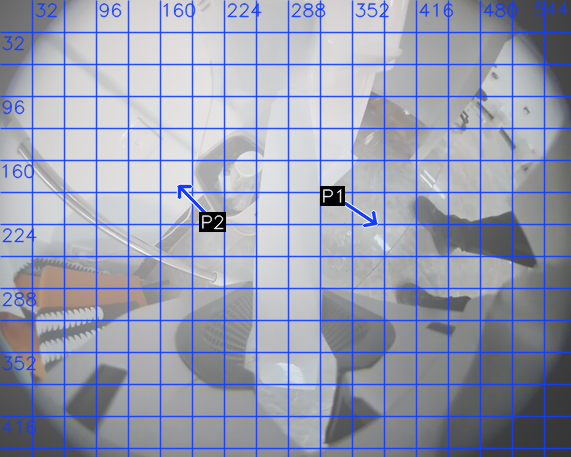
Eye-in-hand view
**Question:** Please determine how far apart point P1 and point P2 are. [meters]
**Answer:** 0.701

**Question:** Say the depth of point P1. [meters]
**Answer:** 0.451

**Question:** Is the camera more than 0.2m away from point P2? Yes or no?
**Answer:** yes

